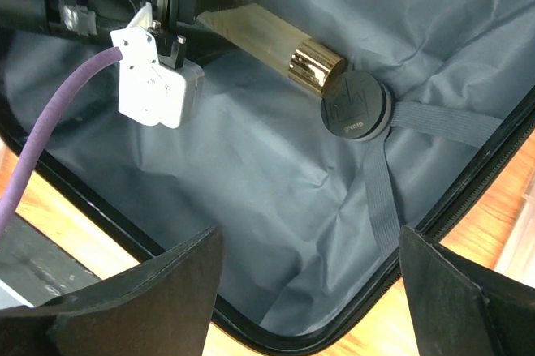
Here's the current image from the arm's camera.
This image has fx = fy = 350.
### To bring the bottle located at x=271, y=40 to the black round container located at x=355, y=105, should the robot move it toward the left or the right side of the image?
right

### On screen, relative to the bottle located at x=271, y=40, is the black round container located at x=355, y=105 up or down?
down

### Is a finger opening of 110 mm wide enough for the black round container located at x=355, y=105?
yes

